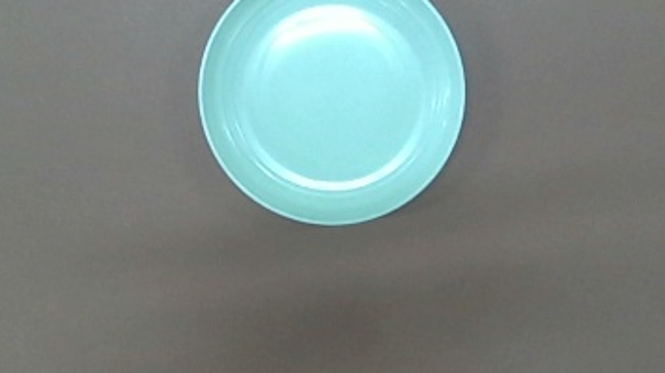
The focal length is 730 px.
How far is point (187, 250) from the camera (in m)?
0.580
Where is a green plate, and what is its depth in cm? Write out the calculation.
Position in the image: (333, 68)
Edges: (238, 186), (424, 0)
Apparent size = √((424 − 238)² + (186 − 0)²) = 263 px
Physical size ≈ 19.7 cm
Depth = focal length × physical size ÷ apparent size = 730 × 19.7 ÷ 263 = 54.7 cm
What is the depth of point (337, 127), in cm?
56.1
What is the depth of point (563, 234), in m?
0.574
